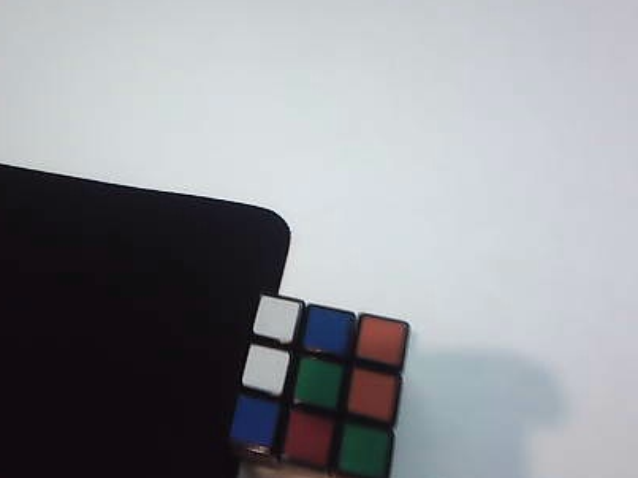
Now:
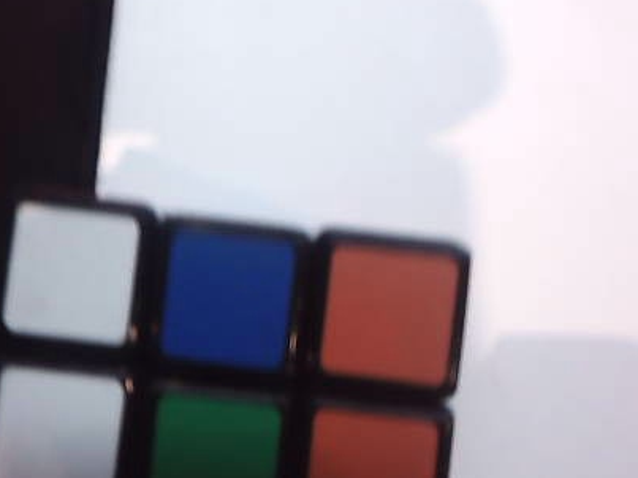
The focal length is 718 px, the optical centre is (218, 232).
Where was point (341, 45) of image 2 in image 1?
[386, 271]
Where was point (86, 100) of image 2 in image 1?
[272, 284]
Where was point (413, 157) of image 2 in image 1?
[417, 322]
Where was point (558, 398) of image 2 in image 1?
[486, 443]
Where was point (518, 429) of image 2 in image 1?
[466, 457]
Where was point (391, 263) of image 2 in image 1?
[382, 324]
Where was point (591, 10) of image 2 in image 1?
[501, 267]
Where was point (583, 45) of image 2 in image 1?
[497, 281]
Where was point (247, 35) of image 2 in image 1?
[345, 264]
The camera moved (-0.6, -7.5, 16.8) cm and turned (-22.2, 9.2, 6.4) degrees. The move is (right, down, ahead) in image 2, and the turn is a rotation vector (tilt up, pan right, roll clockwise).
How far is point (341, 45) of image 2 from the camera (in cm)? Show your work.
Same point in image 1: (386, 271)
Lens distortion: small
With the camera's turn undone = (386, 271) rotated by (22.2, -9.2, -6.4) degrees = (260, -28)
Disparity in x = 260 - 341 = -81 px
Pixels from centre = 260 - 218 = 42 px
Depth = (focal length * move right - pixels from centre * move ahead) / disparity = (718 * (-0.6) - 42 * 16.8) / (-81) = (-430.8 - 705.6) / (-81) = -1136.4 / (-81) = 14.0 cm
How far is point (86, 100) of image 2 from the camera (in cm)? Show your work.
Same point in image 1: (272, 284)
Lens distortion: small
With the camera's turn undone = (272, 284) rotated by (22.2, -9.2, -6.4) degrees = (144, -2)
Disparity in y = -2 - 100 = -102 px
Pixels from centre = -2 - 232 = -234 px
Depth = (focal length * move down - pixels from centre * move ahead) / disparity = (718 * (-7.5) - (-234) * 16.8) / (-102) = (-5385 - (-3931.2)) / (-102) = -1453.8 / (-102) = 14.3 cm
